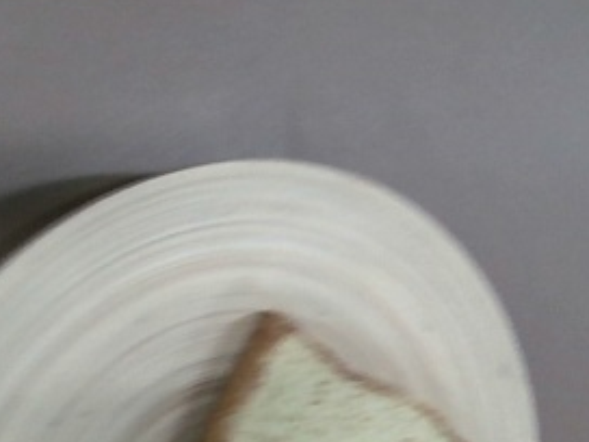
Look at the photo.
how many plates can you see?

There is one plate.

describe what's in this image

A blurry view of part of a slice of bread with a brown crust on a round whitish plate, set on a plain grey surface.

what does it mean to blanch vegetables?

boil briefly, then chill in ice water

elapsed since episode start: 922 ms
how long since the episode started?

922 ms

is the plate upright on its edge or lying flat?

lying flat

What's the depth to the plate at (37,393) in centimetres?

26.9

